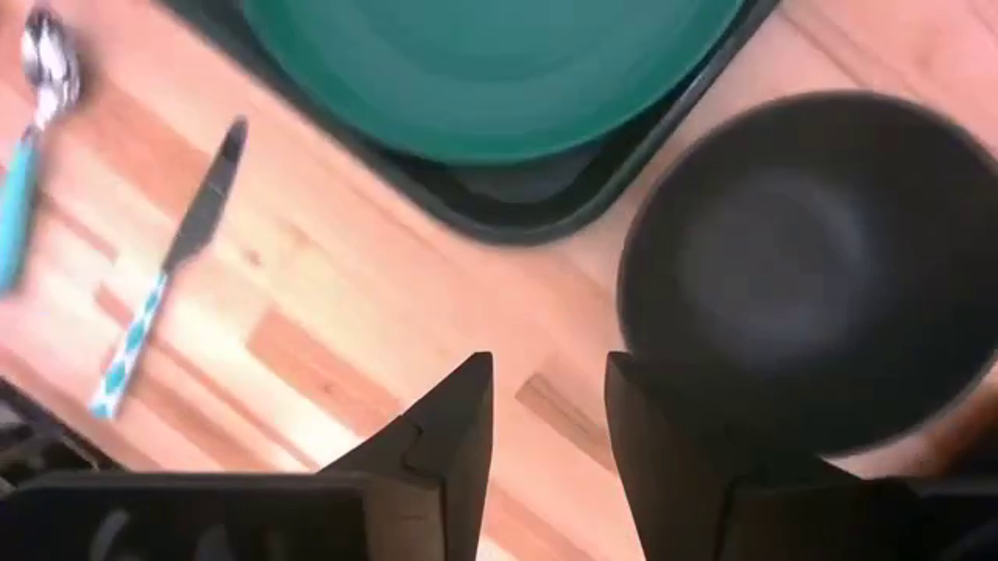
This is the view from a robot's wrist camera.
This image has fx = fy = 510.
Reading the photo left to right like a line of English text, do you come to the teal-and-white handle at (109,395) after or before the photo's centre? Answer: before
Which image half, left or right, should the arm drop a lid in so it shares a side with the teal-and-white handle? Answer: left
